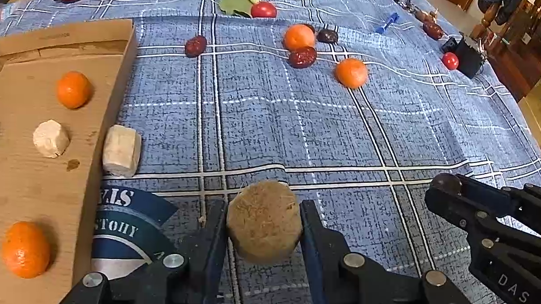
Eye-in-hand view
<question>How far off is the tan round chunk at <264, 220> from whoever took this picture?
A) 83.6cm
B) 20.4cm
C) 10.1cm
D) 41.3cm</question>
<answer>C)</answer>
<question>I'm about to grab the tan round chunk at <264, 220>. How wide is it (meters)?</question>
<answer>0.029m.</answer>
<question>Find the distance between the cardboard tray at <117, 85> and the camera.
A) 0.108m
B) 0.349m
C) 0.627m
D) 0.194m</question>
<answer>D)</answer>
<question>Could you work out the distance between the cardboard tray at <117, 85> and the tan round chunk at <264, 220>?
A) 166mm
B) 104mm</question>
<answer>A)</answer>
